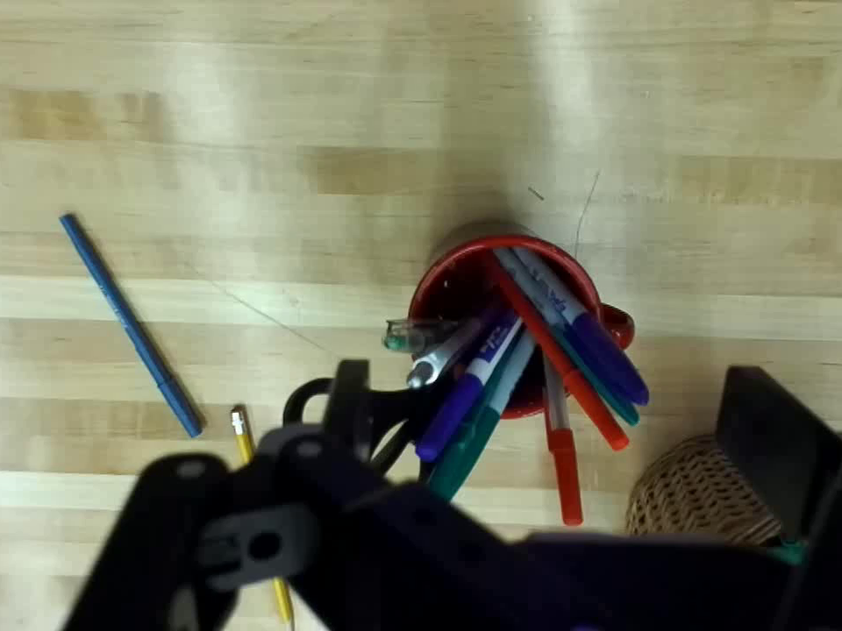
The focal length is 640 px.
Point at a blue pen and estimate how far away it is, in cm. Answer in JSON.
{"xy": [131, 327], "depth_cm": 38.2}
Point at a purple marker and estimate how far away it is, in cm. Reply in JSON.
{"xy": [457, 410], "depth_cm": 28.0}
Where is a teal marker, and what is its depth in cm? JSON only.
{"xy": [473, 450], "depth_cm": 29.0}
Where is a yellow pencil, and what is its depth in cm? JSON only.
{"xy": [243, 436], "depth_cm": 40.0}
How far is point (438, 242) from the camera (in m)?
0.37
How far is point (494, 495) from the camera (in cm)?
41.7
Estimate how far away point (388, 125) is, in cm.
35.2
